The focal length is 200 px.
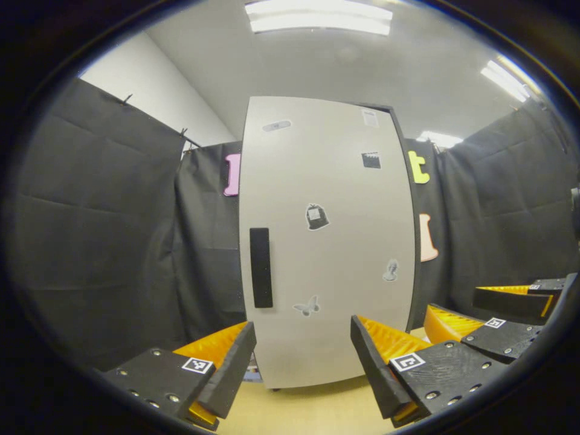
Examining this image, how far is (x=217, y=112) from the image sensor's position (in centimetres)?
232.3

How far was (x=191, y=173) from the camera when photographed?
46.22 inches

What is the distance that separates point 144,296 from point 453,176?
201.2 cm

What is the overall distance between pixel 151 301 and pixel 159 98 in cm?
193.3

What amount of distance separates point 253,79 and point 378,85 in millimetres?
1440

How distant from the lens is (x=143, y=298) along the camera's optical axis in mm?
686

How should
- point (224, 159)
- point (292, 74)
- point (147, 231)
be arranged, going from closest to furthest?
1. point (147, 231)
2. point (224, 159)
3. point (292, 74)

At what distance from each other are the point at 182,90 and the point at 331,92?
1.78 m

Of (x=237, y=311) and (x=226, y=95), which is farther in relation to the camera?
(x=226, y=95)

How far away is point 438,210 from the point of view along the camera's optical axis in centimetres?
97.3

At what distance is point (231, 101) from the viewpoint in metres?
2.10

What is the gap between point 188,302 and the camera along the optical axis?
928 mm

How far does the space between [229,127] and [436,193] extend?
9.791ft

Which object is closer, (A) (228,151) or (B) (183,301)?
(B) (183,301)

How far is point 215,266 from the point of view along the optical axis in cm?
98.9

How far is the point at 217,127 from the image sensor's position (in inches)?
94.82

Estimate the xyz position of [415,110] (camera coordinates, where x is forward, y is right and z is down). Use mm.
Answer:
(1686, 1564, -1535)

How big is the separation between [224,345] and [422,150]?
1.57 m

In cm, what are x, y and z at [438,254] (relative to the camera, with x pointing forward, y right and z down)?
(91.5, 91.8, 25.3)

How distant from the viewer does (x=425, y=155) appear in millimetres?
1088

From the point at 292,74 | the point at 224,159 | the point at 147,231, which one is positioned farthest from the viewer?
the point at 292,74

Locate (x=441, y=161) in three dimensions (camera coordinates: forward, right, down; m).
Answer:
(1.039, 1.102, -0.472)

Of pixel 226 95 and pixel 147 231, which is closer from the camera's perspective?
pixel 147 231
